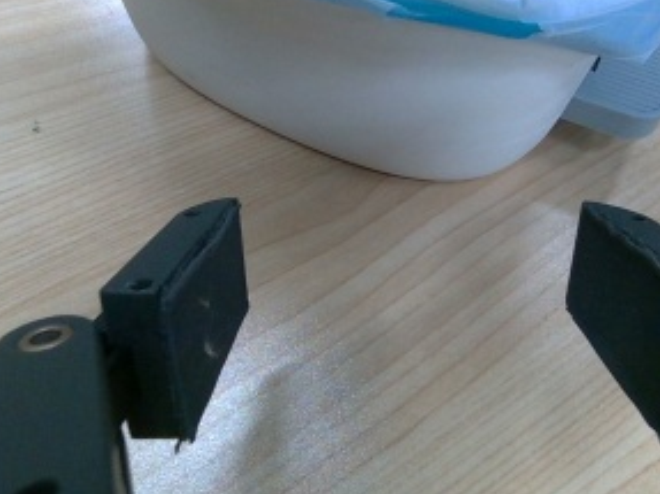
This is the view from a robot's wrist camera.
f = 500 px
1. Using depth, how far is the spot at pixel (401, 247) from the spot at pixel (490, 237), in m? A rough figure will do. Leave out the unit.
0.03
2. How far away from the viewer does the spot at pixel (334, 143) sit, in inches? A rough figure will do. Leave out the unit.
7
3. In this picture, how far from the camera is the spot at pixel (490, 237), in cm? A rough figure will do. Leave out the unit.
16
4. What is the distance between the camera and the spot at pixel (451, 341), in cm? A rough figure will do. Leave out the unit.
14
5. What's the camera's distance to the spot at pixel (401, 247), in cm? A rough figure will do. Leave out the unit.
16
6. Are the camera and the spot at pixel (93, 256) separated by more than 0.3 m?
no
